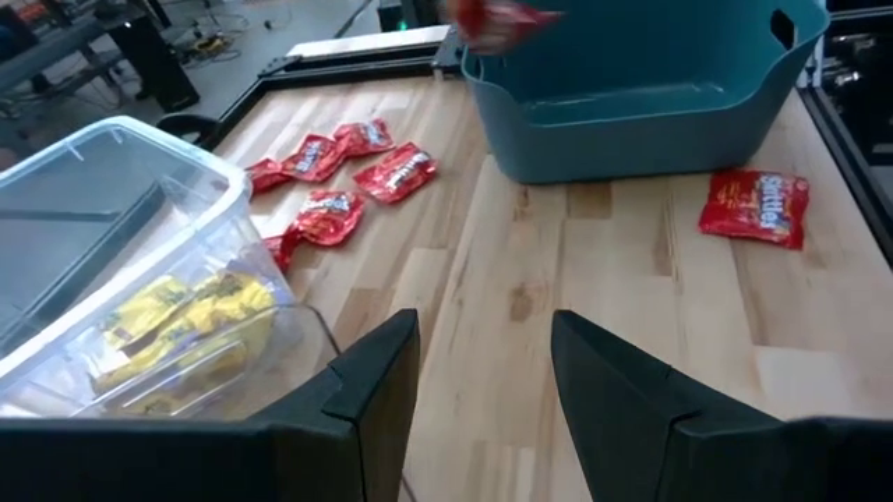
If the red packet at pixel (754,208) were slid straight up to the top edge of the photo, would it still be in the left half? no
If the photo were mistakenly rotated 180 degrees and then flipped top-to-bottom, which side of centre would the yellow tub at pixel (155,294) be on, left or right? right
